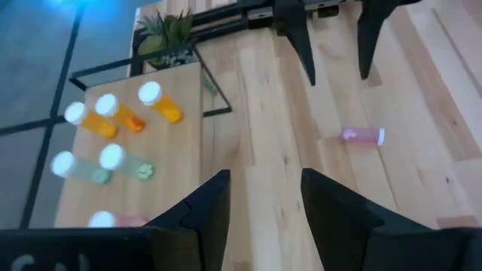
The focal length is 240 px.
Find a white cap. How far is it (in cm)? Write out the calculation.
Location: (149, 93)
Edges: (141, 101), (158, 84)
Size in the image = √((158 − 141)² + (101 − 84)²) = 24 px
Actual size ≈ 2.6 cm
Distance from the camera = focal length × actual size ÷ size in the image = 240 × 2.6 ÷ 24 = 26.0 cm
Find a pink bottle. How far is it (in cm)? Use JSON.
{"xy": [354, 134], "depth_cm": 40.3}
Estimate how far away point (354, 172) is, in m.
0.382
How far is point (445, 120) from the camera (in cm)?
37.8
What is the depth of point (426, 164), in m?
0.361
